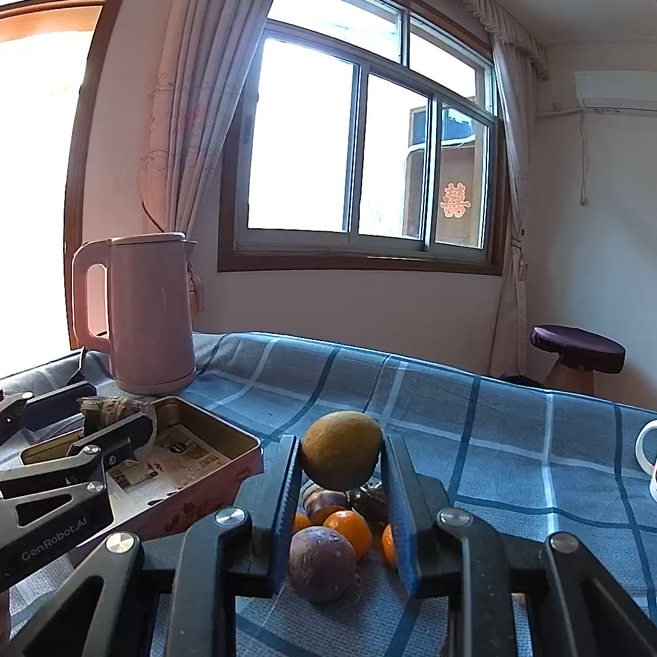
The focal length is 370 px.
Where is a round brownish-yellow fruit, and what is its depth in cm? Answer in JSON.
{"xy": [342, 445], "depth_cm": 11.0}
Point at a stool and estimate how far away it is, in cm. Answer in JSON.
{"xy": [585, 353], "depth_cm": 164.7}
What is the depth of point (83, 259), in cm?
42.6
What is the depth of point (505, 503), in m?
0.310
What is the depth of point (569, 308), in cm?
217.4
